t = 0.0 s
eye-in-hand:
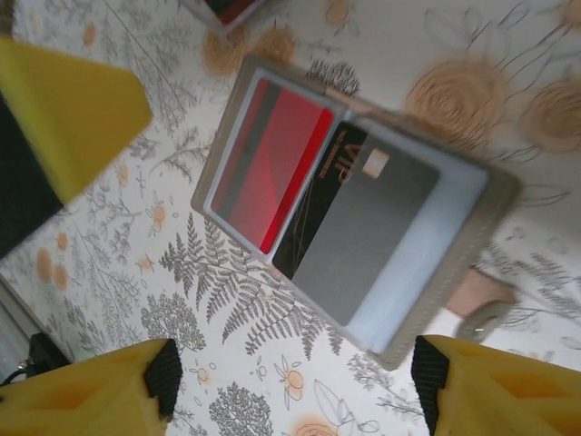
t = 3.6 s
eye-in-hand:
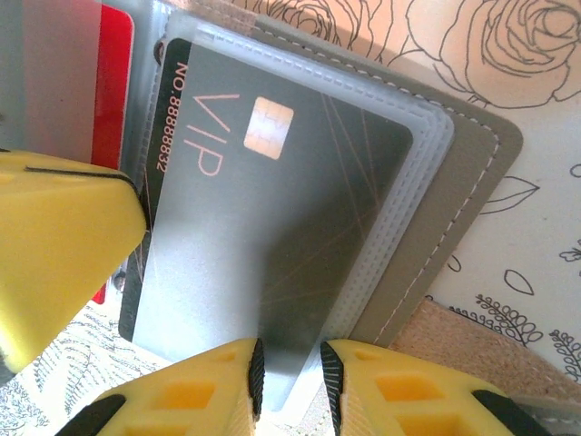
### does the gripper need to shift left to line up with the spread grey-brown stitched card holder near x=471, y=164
no

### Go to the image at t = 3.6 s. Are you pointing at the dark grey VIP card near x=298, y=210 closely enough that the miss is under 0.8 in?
no

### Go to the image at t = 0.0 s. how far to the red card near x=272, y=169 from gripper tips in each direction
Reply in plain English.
Reaching the red card near x=272, y=169 means the fingers travel 0.5 in to the left, 0.5 in up and 4.7 in forward.

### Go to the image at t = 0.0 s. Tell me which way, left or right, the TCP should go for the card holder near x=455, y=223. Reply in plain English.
To bring the tool in line with the card holder near x=455, y=223, nudge it right.

